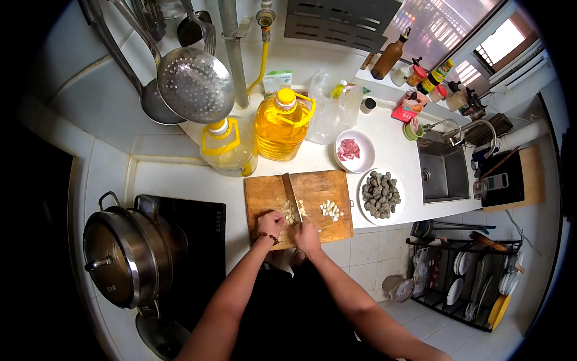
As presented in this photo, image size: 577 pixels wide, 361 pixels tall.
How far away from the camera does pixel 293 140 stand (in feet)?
1.715

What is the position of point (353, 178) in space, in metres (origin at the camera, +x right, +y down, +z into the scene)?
(0.244, 0.009, 0.721)

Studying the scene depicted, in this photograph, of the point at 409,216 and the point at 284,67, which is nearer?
the point at 284,67

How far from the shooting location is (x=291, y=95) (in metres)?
0.398

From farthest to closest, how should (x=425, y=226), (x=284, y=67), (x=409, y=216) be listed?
(x=425, y=226) > (x=409, y=216) > (x=284, y=67)

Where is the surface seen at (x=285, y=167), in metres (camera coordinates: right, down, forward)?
(-0.030, -0.036, 0.726)

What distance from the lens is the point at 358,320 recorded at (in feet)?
0.987

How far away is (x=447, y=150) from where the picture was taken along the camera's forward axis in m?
1.024

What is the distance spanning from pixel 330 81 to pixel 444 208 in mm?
917

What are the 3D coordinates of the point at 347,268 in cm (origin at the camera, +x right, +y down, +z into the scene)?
(47.8, 80.6, 143.5)

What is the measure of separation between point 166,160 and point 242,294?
1.869 ft

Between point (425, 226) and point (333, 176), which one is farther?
point (425, 226)

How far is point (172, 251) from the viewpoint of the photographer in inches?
15.37

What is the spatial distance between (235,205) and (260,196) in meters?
0.104

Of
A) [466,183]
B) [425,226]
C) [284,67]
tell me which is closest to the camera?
[284,67]

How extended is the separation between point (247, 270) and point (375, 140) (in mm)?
744

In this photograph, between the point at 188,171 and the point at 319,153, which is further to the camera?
the point at 319,153

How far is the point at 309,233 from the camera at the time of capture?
53.9 cm

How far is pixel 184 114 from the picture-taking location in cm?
22.9

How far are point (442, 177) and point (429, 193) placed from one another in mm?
219

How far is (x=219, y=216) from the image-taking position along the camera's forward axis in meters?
0.647

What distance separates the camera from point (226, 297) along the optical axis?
313 millimetres

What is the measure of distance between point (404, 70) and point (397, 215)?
2.126 feet
